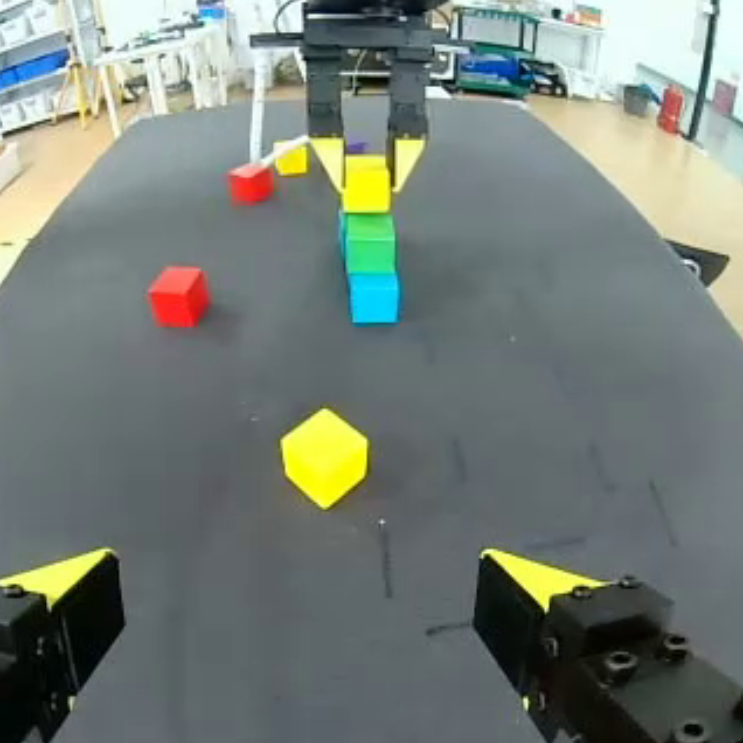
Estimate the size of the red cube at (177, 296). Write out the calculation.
True span ≈ 4.1 cm
Edges: (150, 296), (209, 296)
Apparent span = 209 − 150 = 59 px
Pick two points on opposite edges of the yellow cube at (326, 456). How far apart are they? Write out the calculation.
True span ≈ 4.0 cm
Edges: (297, 428), (355, 485)
Apparent span = √((355 − 297)² + (485 − 428)²) = 81 px
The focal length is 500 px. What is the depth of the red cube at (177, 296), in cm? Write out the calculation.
Distance from the camera = focal length × true span / apparent span = 500 × 4.1 / 59 = 34.7 cm
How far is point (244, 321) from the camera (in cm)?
34.0
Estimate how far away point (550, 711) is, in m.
0.06
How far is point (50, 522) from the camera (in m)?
0.24
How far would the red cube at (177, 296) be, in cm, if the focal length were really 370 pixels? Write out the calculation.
Distance from the camera = focal length × true span / apparent span = 370 × 4.1 / 59 = 25.7 cm
